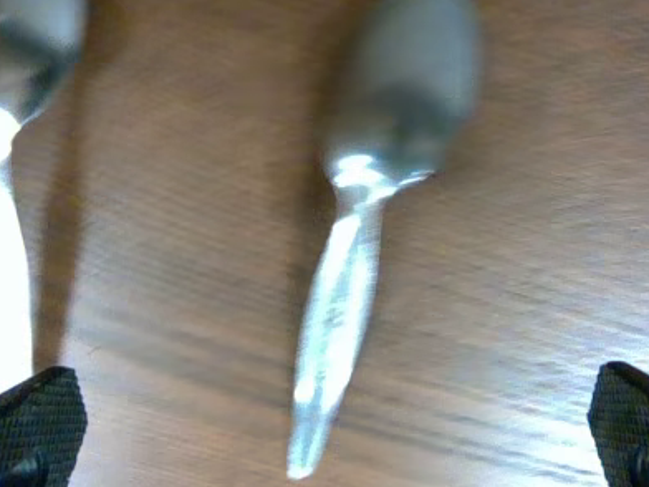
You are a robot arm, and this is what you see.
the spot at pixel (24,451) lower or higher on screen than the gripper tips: Lower.
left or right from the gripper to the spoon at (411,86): Right.
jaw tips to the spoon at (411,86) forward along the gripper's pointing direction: 0.04 meters.
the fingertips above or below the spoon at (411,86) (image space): Below.
